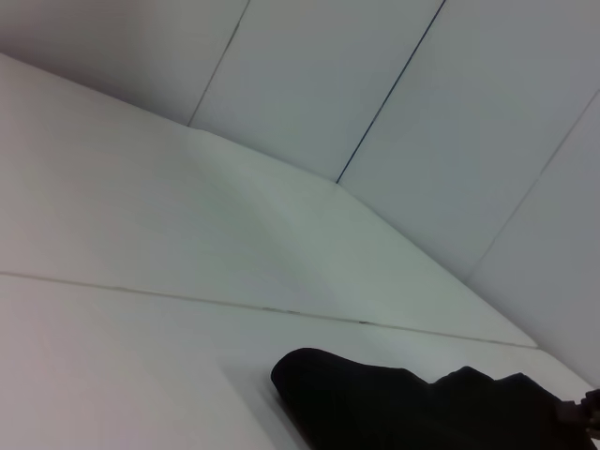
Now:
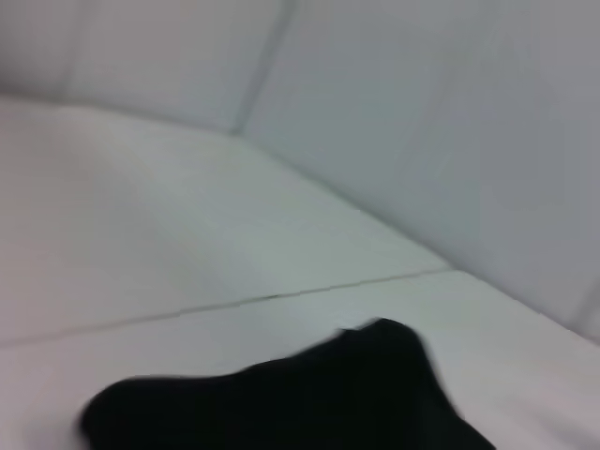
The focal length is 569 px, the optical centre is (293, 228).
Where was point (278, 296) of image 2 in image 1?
[382, 326]
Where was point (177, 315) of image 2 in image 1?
[294, 312]
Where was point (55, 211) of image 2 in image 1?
[204, 202]
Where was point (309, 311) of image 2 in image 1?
[409, 347]
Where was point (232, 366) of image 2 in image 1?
hidden
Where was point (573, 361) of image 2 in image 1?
out of view
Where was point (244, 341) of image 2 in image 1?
[348, 351]
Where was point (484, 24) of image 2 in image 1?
out of view
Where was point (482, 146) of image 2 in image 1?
out of view
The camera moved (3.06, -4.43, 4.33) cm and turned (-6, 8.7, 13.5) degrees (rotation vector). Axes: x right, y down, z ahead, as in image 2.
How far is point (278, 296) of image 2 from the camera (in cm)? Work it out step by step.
Same point in image 1: (382, 326)
Lens distortion: small
Without the rotation = (382, 326) rotated by (6, -8.7, -13.5) degrees = (308, 252)
Parallax in y = 252 - 296 = -44 px
Pixels from centre = 252 - 228 = 24 px
Depth = (focal length * move down - pixels from centre * move ahead) / parallax = (569 * (-4.43) - 24 * 4.33) / (-44) = (-2520.67 - 103.92) / (-44) = -2624.59 / (-44) = 59.6 cm
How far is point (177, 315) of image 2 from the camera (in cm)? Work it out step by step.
Same point in image 1: (294, 312)
Lens distortion: small
Without the rotation = (294, 312) rotated by (6, -8.7, -13.5) degrees = (221, 260)
Parallax in y = 260 - 315 = -55 px
Pixels from centre = 260 - 228 = 32 px
Depth = (focal length * move down - pixels from centre * move ahead) / parallax = (569 * (-4.43) - 32 * 4.33) / (-55) = (-2520.67 - 138.56) / (-55) = -2659.23 / (-55) = 48.3 cm
